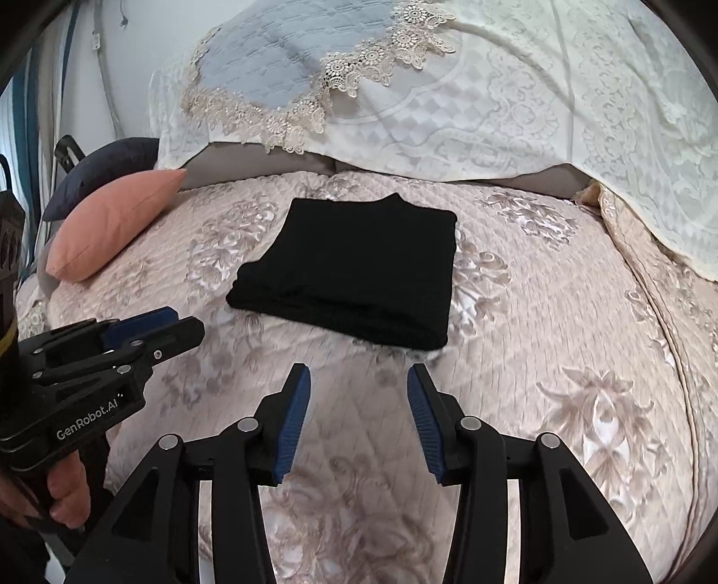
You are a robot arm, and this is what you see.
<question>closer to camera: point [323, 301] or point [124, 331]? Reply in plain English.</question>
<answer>Point [124, 331].</answer>
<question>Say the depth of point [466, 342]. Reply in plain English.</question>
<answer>About 21.0 cm.</answer>
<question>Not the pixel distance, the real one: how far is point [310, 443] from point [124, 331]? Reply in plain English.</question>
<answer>Best guess: 14.5 cm.</answer>
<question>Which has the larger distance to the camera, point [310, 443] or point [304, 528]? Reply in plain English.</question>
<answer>Farther: point [310, 443]</answer>
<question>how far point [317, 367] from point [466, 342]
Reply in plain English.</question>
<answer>Just about 12.1 cm.</answer>
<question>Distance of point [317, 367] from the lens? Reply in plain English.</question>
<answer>Approximately 21.3 cm.</answer>
